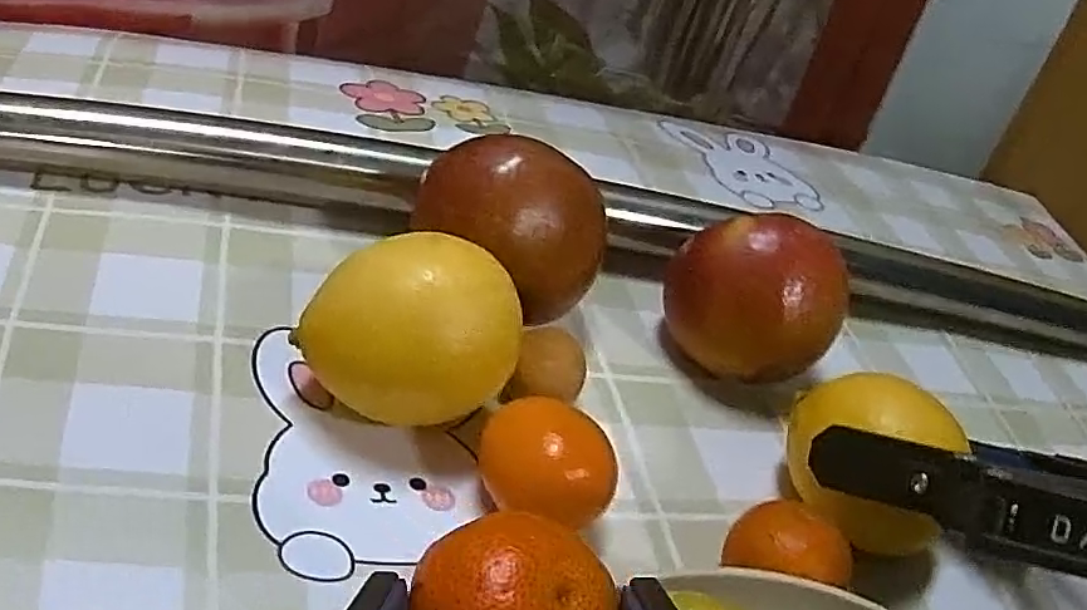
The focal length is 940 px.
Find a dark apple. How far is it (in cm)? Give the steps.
Pixel: (510, 225)
Edge pixels: (443, 155), (594, 279)
Apparent size = √((594 - 443)² + (279 - 155)²) = 195 px
True size ≈ 6.1 cm
Depth = focal length · true size / apparent size = 940 · 6.1 / 195 = 29.4 cm
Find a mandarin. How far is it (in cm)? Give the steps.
Pixel: (548, 463)
Edge pixels: (479, 441), (618, 480)
Apparent size = √((618 - 479)² + (480 - 441)²) = 144 px
True size ≈ 3.7 cm
Depth = focal length · true size / apparent size = 940 · 3.7 / 144 = 24.2 cm
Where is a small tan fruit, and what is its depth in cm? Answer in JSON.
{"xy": [552, 365], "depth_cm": 27.0}
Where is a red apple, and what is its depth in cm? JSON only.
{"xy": [755, 296], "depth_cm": 29.3}
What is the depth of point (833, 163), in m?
0.529
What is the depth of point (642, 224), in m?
0.348
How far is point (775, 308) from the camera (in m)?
0.292
